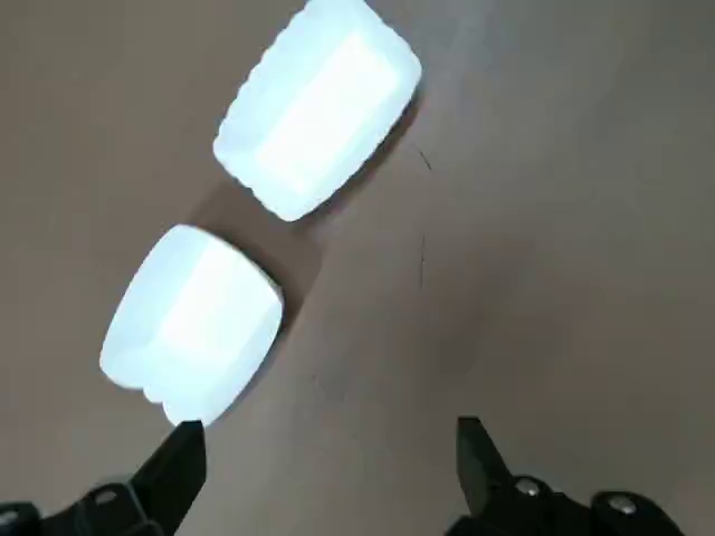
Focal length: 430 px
the surface at (571, 412) range from camera (millimeters) = 327
farther from viewpoint the surface at (609, 417) vs the surface at (259, 437) = surface at (259, 437)
measured depth of the surface at (670, 493) (millimeters) = 330
depth at the surface at (552, 331) (millimeters) = 315
the surface at (522, 269) distance to camera (millimeters) = 308
camera-to-surface at (366, 195) distance (millimeters) = 313
